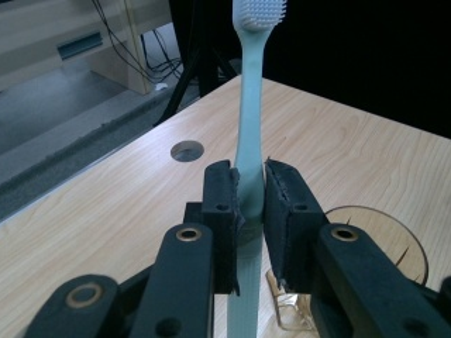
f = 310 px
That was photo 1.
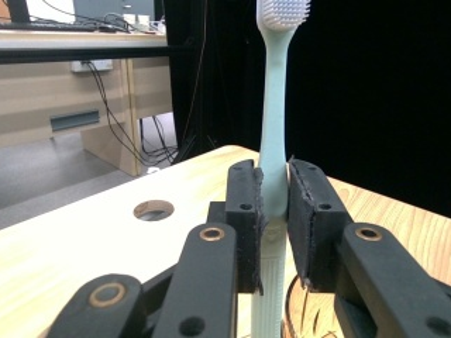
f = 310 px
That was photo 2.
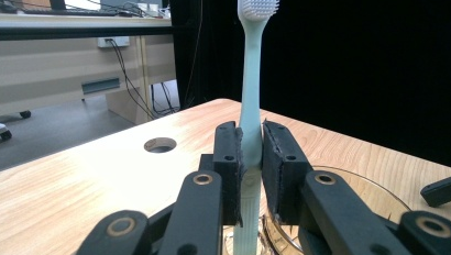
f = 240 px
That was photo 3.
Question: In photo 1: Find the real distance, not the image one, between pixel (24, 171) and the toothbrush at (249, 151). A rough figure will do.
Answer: approx. 1.49 metres

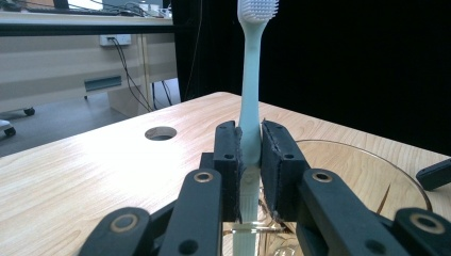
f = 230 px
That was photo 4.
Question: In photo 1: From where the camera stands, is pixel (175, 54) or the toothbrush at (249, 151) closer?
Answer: the toothbrush at (249, 151)

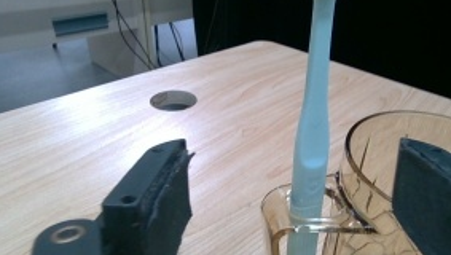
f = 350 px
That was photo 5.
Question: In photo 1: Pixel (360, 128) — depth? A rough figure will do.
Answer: approx. 0.47 metres

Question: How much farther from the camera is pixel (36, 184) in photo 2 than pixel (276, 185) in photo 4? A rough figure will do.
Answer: 1.52 metres

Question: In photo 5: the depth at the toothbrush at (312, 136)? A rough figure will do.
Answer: approx. 0.11 metres

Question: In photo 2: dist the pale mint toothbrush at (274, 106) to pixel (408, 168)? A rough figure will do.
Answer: approx. 0.81 metres

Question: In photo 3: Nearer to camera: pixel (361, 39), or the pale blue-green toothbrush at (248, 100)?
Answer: the pale blue-green toothbrush at (248, 100)

